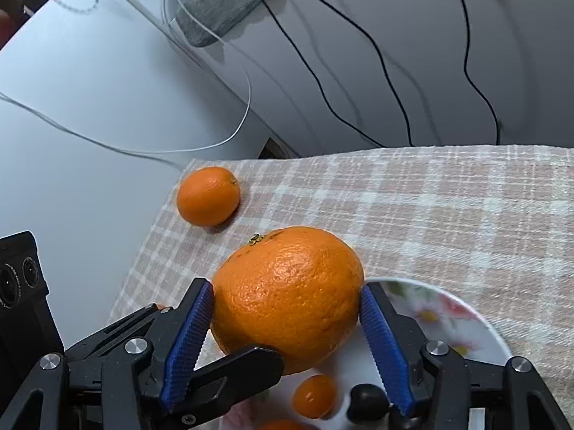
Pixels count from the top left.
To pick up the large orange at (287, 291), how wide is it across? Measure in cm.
It measures about 6.1 centimeters.

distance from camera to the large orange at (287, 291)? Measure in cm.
That's 10.7 centimeters.

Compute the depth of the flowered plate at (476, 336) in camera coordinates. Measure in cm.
Roughly 11.2 centimeters from the viewpoint.

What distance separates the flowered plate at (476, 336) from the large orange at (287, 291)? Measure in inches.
Somewhere around 3.6 inches.

